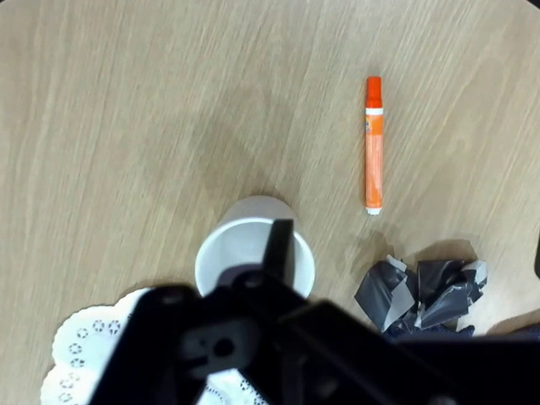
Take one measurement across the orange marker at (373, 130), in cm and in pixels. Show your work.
Physical size ~ 13.1 cm
Edges: (372, 215), (374, 76)
Size in pixels = sqrt((374 - 372)**2 + (215 - 76)**2) = 139 px
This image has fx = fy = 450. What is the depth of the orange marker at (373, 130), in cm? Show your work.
Distance from the camera = focal length * physical size / size in pixels = 450 * 13.1 / 139 = 42.4 cm
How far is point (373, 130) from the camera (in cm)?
41.6
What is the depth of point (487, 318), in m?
0.514
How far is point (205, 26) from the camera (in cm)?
38.4
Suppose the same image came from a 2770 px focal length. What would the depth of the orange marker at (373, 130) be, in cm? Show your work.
Distance from the camera = focal length * physical size / size in pixels = 2770 * 13.1 / 139 = 261.1 cm
